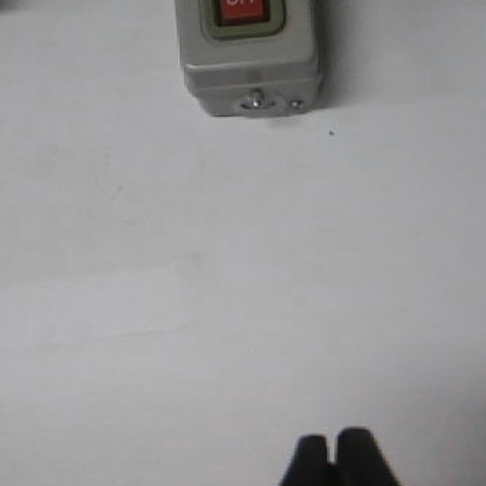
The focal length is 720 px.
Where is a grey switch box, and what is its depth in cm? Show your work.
Pixel: (248, 53)
Endpoints: (180, 42), (314, 28)
Size in the image = sqrt((314 - 180)**2 + (42 - 28)**2) = 135 px
Real size ~ 5.5 cm
Depth = focal length * real size / size in the image = 720 * 5.5 / 135 = 29.3 cm
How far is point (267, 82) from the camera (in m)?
0.309
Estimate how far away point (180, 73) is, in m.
0.348
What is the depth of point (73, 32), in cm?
35.0
